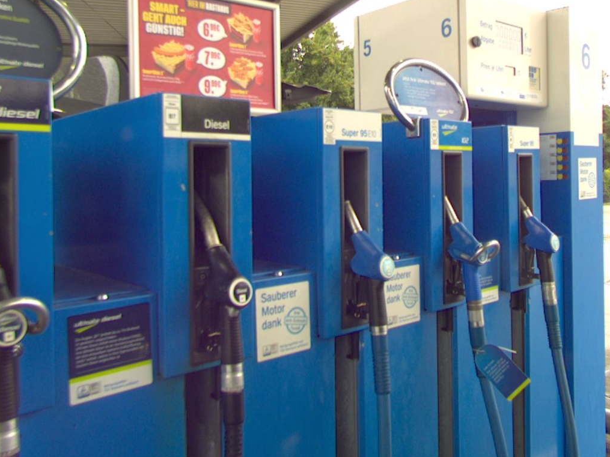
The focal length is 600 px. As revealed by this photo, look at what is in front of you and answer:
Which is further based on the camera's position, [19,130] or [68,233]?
[68,233]

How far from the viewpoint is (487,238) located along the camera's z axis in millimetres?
15039

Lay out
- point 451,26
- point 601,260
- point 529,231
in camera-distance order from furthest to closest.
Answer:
point 529,231
point 601,260
point 451,26

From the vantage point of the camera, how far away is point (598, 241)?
14423 mm

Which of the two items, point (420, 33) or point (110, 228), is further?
point (110, 228)

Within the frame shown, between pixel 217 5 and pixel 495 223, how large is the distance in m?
20.6

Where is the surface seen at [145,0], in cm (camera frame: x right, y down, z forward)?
(-39, -54, 145)

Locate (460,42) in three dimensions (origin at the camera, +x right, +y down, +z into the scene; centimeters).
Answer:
(51, -59, 192)

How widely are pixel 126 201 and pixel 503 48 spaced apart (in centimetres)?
143

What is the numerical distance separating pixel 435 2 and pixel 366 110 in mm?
708

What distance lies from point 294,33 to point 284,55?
0.47 ft

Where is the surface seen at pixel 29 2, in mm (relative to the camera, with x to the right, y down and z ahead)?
(-496, -393, 1066)

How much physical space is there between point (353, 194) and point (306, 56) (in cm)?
57

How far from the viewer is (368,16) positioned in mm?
2133

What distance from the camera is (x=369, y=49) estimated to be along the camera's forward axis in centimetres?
219

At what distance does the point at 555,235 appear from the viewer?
16.3 metres

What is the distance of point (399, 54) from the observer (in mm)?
2036

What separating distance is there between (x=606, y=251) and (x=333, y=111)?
41.0ft

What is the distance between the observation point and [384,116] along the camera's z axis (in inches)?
59.9

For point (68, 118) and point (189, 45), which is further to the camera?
point (189, 45)

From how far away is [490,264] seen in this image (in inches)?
420

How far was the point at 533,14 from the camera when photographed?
196 centimetres

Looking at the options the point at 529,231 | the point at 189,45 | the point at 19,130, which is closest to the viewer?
the point at 19,130
